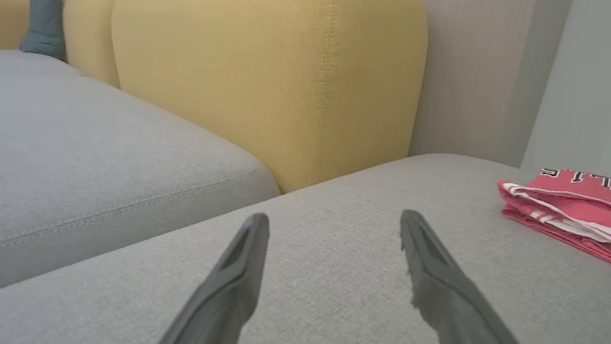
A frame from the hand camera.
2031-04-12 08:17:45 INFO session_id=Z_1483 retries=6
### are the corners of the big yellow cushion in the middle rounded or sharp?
rounded

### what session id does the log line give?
Z_1483

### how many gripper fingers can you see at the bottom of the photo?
two

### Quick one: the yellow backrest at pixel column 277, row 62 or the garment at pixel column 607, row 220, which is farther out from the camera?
The yellow backrest.

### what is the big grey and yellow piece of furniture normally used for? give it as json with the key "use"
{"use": "sitting or lounging on"}

